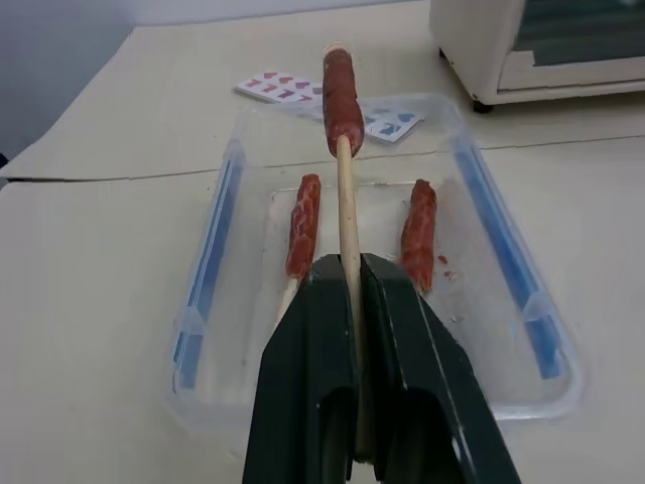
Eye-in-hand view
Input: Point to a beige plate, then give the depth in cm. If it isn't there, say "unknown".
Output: unknown
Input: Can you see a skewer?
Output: yep
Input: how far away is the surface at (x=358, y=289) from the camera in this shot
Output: approx. 8.4 cm
